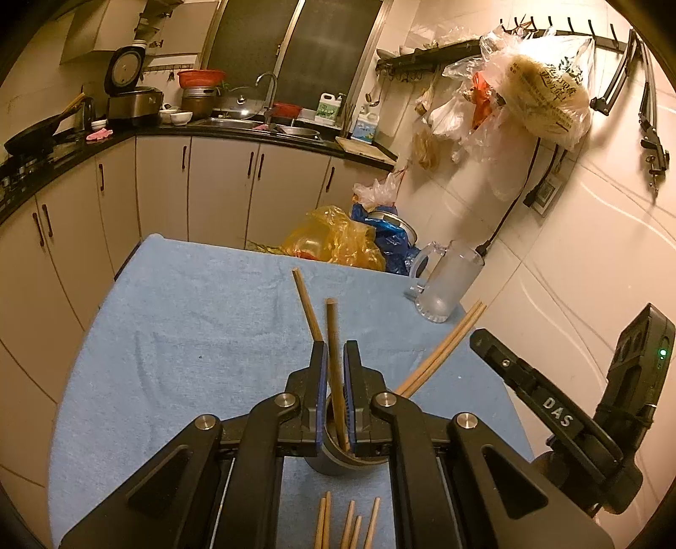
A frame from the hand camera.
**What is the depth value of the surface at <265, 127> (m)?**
Around 1.21 m.

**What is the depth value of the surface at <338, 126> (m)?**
Around 1.56 m.

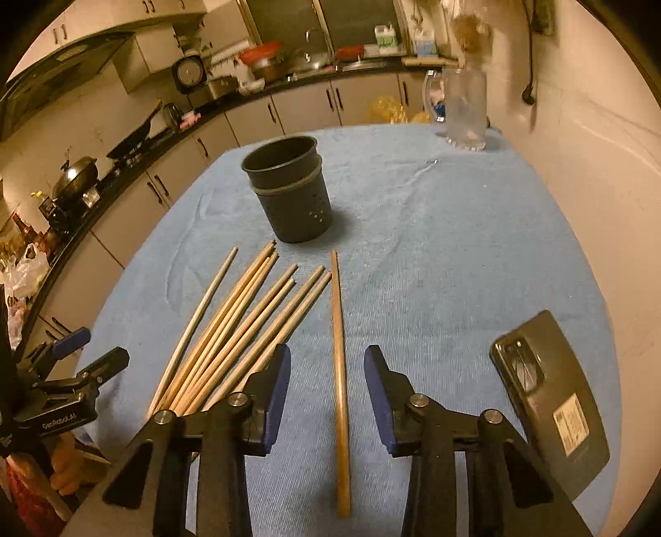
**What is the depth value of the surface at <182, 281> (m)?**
Around 0.30 m.

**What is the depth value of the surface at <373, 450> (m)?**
Around 0.14 m.

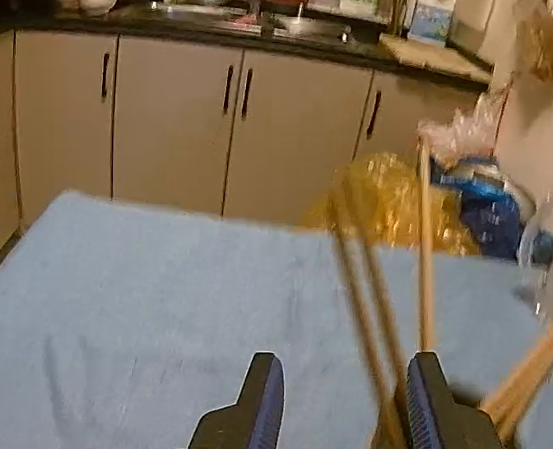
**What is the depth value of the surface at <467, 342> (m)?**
Around 0.45 m.

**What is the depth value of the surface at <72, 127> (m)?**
Around 1.47 m.

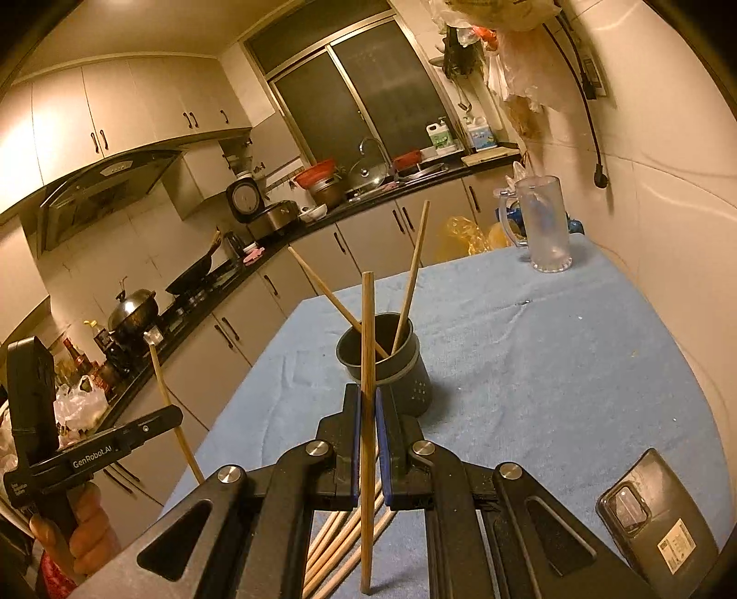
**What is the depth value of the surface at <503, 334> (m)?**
Around 0.34 m.

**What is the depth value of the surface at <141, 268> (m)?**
Around 1.23 m.

